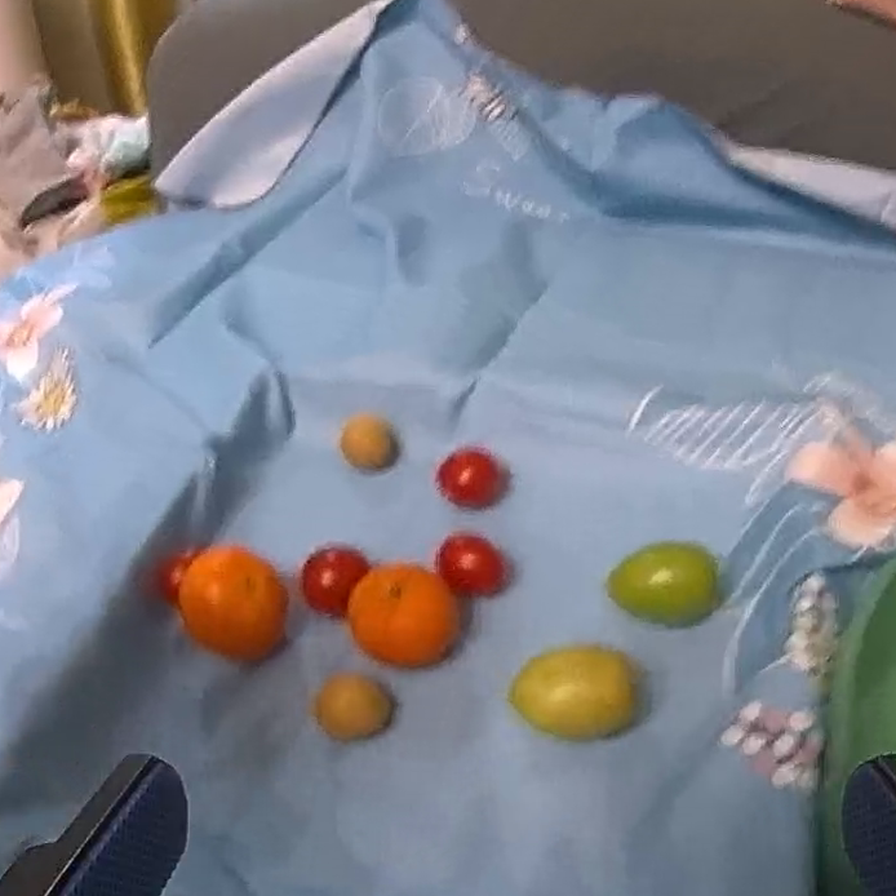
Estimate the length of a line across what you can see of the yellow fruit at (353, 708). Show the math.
True size ≈ 3.0 cm
Opposite edges: (313, 708), (393, 708)
Size in pixels = 393 - 313 = 80 px
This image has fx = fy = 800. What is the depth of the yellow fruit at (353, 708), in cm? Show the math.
Depth = focal length * true size / size in pixels = 800 * 3.0 / 80 = 30.0 cm
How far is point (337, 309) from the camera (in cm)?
49.1
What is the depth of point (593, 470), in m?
0.374
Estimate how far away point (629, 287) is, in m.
0.502
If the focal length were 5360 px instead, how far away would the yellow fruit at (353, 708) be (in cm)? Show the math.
Depth = focal length * true size / size in pixels = 5360 * 3.0 / 80 = 201.0 cm
